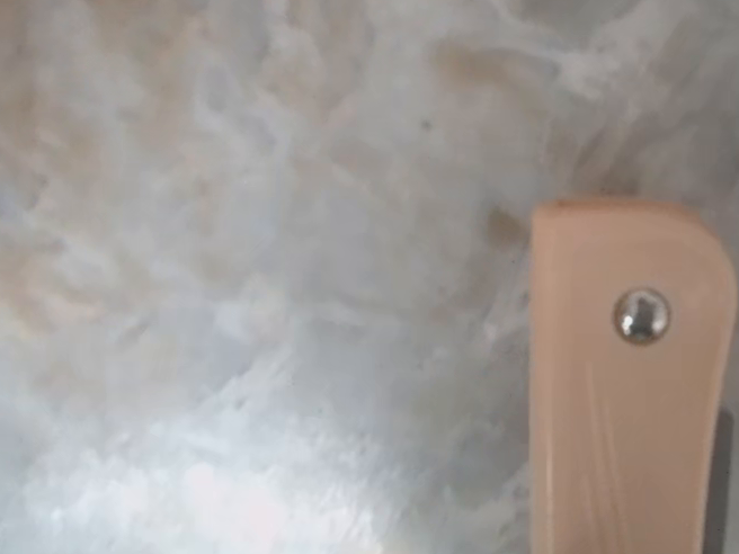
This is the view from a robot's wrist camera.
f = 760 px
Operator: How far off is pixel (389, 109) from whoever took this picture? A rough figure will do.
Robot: 4 inches
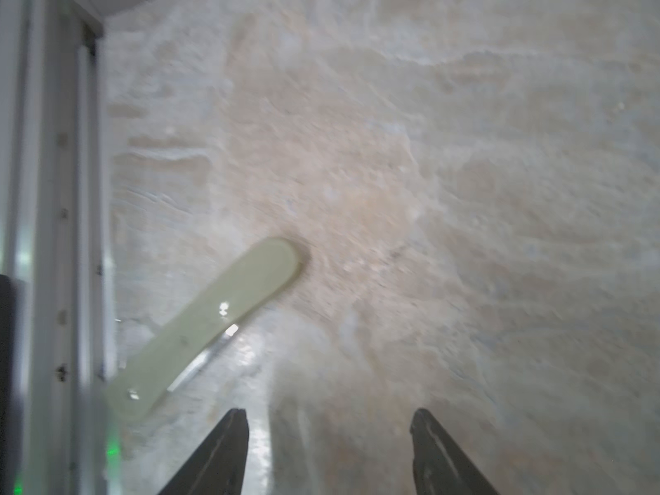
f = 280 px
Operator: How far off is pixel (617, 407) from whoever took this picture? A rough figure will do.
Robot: 4 inches
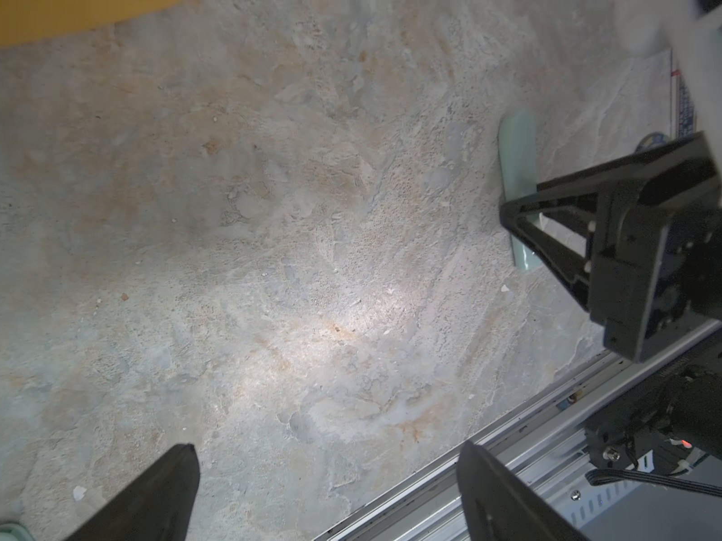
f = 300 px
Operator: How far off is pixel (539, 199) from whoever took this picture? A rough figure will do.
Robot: 8 inches
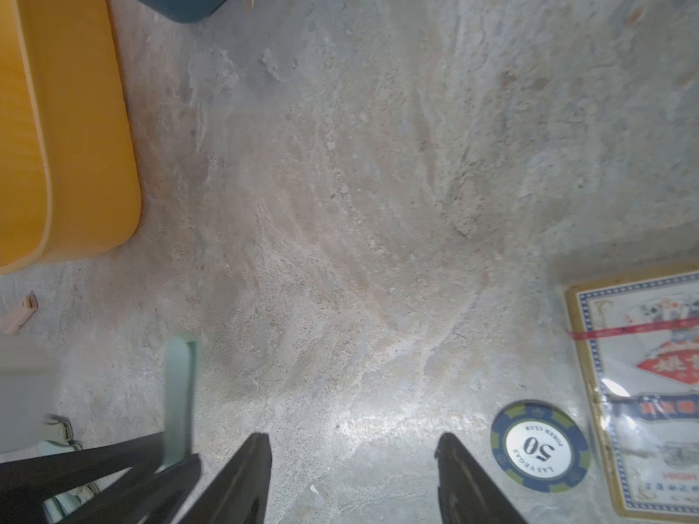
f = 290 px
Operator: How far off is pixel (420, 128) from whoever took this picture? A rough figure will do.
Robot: 6 inches
